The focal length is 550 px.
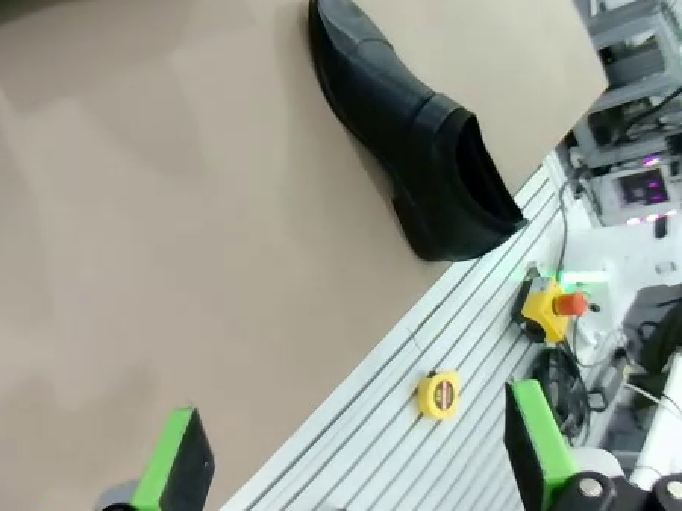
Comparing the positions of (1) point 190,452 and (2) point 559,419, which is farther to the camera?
(2) point 559,419

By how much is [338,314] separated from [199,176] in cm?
15.7

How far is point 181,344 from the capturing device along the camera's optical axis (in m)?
0.357

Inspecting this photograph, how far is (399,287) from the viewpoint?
1.614 feet

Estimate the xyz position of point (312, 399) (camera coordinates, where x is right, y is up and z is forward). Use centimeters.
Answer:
(-2.2, -11.1, 41.7)

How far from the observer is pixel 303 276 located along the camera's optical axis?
0.428 metres

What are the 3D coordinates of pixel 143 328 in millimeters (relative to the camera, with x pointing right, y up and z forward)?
(-129, -47, 341)

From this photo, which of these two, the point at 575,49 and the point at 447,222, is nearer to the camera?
the point at 447,222

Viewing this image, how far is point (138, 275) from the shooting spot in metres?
0.345

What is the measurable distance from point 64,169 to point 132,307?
3.93 inches

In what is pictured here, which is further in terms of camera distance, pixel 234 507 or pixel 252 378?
pixel 234 507

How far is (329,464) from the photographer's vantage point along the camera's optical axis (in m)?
0.585

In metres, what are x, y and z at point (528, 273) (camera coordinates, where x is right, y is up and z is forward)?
(0.309, -0.030, 0.874)

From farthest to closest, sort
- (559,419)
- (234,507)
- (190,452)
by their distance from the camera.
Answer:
(559,419), (234,507), (190,452)

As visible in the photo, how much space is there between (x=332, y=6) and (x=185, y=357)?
31.4 cm

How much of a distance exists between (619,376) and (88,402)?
0.991 meters

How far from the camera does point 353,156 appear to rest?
0.479 meters

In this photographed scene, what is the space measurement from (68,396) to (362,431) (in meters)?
0.390

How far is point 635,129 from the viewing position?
2.577m

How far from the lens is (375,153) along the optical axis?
1.586 feet

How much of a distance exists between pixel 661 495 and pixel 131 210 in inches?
13.27

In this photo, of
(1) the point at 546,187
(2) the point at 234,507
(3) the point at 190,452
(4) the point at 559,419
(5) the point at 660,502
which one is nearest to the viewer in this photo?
(5) the point at 660,502

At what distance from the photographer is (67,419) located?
0.300 metres
